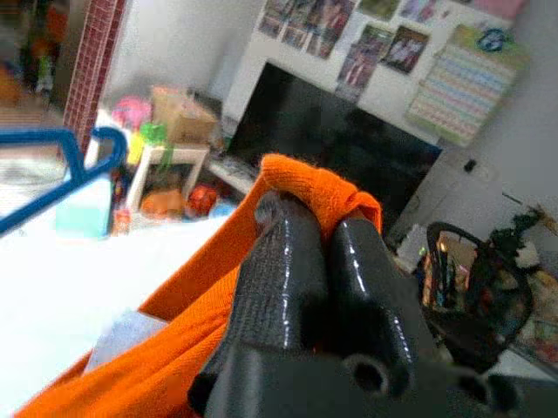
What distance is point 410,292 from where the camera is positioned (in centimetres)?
6.6

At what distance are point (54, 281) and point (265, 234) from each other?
1.351 feet

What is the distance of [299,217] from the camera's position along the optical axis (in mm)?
72

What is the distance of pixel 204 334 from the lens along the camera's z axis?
83mm

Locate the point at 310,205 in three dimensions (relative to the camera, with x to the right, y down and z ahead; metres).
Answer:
(0.007, 0.000, 0.078)

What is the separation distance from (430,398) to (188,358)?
4.9 cm

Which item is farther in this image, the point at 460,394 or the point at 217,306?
the point at 217,306

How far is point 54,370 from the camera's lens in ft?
1.01

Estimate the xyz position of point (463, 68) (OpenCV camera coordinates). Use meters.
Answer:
(0.973, -0.722, 1.844)

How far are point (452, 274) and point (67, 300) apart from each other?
170.6 cm

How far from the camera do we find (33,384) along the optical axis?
29.1 cm

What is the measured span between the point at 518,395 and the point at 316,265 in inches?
1.61

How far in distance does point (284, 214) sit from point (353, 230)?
0.01 metres

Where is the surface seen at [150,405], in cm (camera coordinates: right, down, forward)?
(-2.7, 4.2, 7.4)

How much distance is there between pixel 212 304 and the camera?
89 millimetres

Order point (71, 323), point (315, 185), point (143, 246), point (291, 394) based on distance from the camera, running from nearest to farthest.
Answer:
point (291, 394) → point (315, 185) → point (71, 323) → point (143, 246)

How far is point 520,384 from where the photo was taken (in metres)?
0.06

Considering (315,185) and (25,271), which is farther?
(25,271)

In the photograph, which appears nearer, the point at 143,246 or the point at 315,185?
the point at 315,185

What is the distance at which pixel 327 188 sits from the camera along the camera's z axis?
0.08m

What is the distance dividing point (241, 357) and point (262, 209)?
1.34 inches

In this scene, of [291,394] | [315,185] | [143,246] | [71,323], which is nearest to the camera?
[291,394]

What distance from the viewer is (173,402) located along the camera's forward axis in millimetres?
73
